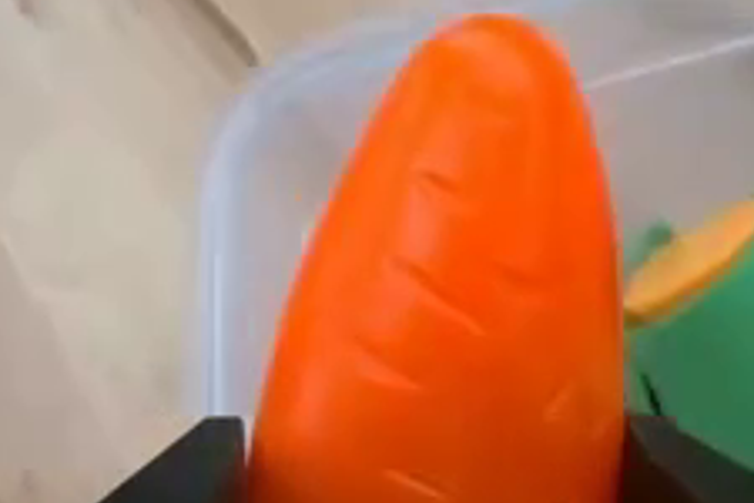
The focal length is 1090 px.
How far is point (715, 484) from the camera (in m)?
0.089
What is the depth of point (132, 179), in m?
0.304
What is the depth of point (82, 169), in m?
0.313
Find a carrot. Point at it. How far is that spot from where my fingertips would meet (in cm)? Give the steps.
Where the fingertips would meet: at (449, 457), depth ≈ 10.9 cm
Carrot: at (430, 410), depth ≈ 9.2 cm
Forward = object depth - fingertip depth = 9.2 - 10.9 = -1.7 cm
Right of the fingertips ≈ -0.3 cm
Down from the fingertips ≈ -0.7 cm
Distance = √(forward² + right² + down²) = √((-1.7)² + (-0.3)² + (-0.7)²) = 1.9 cm
